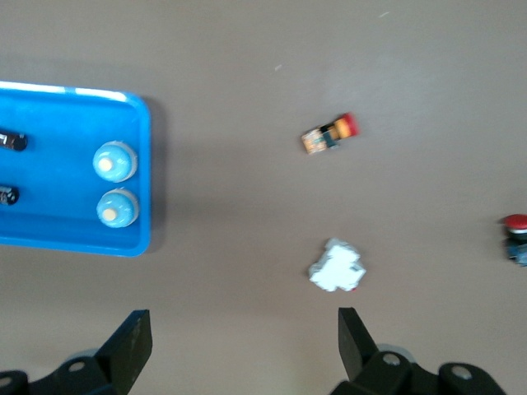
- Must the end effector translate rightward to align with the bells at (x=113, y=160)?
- No
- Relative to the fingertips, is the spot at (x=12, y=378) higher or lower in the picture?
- Lower
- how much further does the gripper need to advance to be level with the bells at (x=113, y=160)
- Roughly 33.3 cm
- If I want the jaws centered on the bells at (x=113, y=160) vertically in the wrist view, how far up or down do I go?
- 8.0 cm up
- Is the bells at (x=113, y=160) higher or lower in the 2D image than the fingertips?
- Higher
